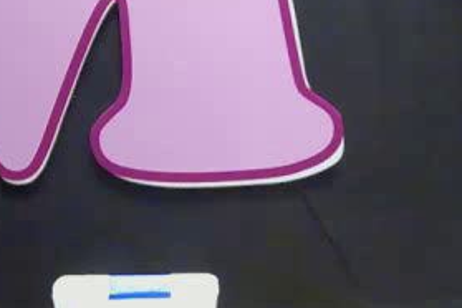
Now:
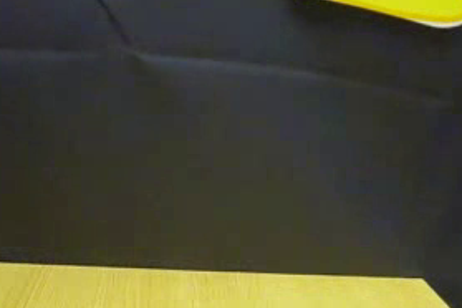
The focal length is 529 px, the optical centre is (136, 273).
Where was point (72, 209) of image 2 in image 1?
out of view
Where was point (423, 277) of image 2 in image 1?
out of view
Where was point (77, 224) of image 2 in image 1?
out of view
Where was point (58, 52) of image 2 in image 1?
[278, 300]
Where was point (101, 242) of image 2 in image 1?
out of view
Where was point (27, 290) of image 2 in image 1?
out of view
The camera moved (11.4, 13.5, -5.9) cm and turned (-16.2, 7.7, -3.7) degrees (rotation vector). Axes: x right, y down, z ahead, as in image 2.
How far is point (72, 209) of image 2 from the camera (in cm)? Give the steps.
In image 1: out of view, so can't triangulate
Depth ≈ 51.0 cm
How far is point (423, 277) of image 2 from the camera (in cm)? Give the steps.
In image 1: out of view, so can't triangulate
Depth ≈ 53.7 cm
